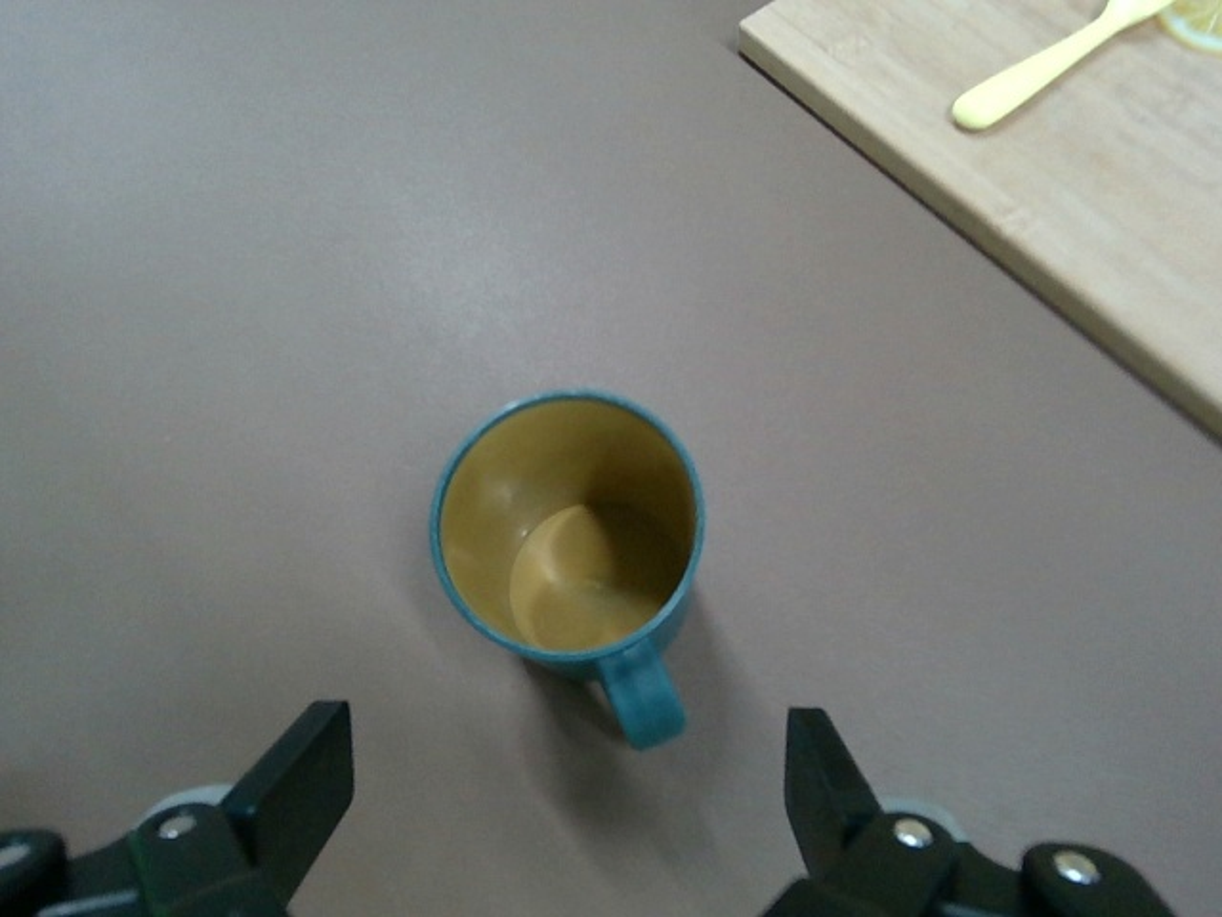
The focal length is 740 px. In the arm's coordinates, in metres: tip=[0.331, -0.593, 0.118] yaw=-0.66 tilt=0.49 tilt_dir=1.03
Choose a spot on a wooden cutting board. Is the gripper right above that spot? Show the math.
Wooden cutting board: at (1089, 191)
Spot straight below the gripper: (613, 758)
Offset right in the image ≈ 0.228 m
Offset up in the image ≈ 0.243 m
Image right, in the arm's axes = (cos(yaw), sin(yaw)) = (cos(-0.66), sin(-0.66)) = (0.790, -0.613)
Image up, in the arm's axes = (-sin(yaw), cos(yaw)) = (0.613, 0.790)
Move = offset right · image right + offset up · image up = 0.228 · (0.790, -0.613) + 0.243 · (0.613, 0.790) = (0.329, 0.052) m
Target = tip + move = (0.331, -0.593) + (0.329, 0.052) = (0.660, -0.541) m
Distance to move = √(0.329² + 0.052²) = 0.333 m
Lined up (within 0.02 m)? 0.333 ≥ 0.02, so no
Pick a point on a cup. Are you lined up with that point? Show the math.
Cup: at (566, 524)
Spot straight below the gripper: (613, 758)
Offset right in the image ≈ -0.020 m
Offset up in the image ≈ 0.094 m
Image right, in the arm's axes = (cos(yaw), sin(yaw)) = (cos(-0.66), sin(-0.66)) = (0.790, -0.613)
Image up, in the arm's axes = (-sin(yaw), cos(yaw)) = (0.613, 0.790)
Move = offset right · image right + offset up · image up = -0.020 · (0.790, -0.613) + 0.094 · (0.613, 0.790) = (0.042, 0.087) m
Target = tip + move = (0.331, -0.593) + (0.042, 0.087) = (0.373, -0.506) m
Distance to move = √(0.042² + 0.087²) = 0.097 m
Lined up (within 0.02 m)? 0.097 ≥ 0.02, so no
